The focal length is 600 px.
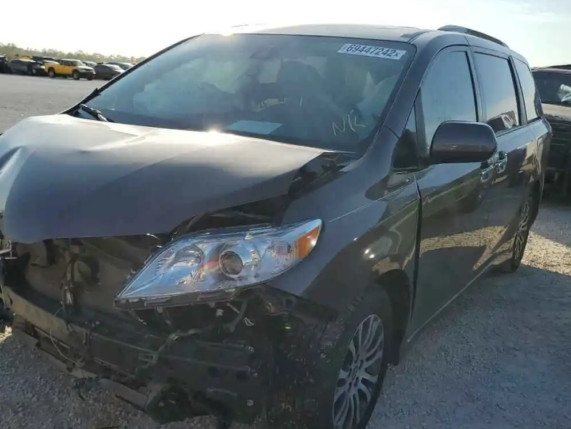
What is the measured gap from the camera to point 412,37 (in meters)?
3.39

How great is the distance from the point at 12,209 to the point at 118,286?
479mm

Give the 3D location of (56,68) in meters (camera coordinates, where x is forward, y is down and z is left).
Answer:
(48.96, -11.96, 18.81)

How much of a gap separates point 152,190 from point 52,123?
3.76 feet

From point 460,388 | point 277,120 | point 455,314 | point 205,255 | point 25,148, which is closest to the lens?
point 205,255

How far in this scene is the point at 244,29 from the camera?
12.6 ft

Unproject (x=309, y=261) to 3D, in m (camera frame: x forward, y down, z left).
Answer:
(2.18, 0.17, -0.09)

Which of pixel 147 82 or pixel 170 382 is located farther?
pixel 147 82

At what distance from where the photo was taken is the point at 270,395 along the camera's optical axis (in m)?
2.19

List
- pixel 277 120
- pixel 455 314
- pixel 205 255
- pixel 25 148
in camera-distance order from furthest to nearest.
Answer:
pixel 455 314, pixel 277 120, pixel 25 148, pixel 205 255

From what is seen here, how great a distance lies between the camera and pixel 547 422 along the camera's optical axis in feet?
10.7

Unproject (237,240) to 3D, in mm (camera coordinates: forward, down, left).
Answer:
(2082, 89, 168)

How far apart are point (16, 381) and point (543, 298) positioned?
13.6ft

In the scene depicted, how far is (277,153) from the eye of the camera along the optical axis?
8.10 feet

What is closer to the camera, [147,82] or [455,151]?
[455,151]

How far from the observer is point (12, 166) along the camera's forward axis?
2.43 metres

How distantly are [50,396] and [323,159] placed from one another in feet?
5.97

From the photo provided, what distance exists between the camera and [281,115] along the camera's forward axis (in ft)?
9.86

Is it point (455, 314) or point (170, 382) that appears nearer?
point (170, 382)

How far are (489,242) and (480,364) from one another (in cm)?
88

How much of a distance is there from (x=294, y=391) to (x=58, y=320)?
3.14 ft

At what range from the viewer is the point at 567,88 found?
10.1 metres

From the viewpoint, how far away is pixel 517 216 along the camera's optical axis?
196 inches
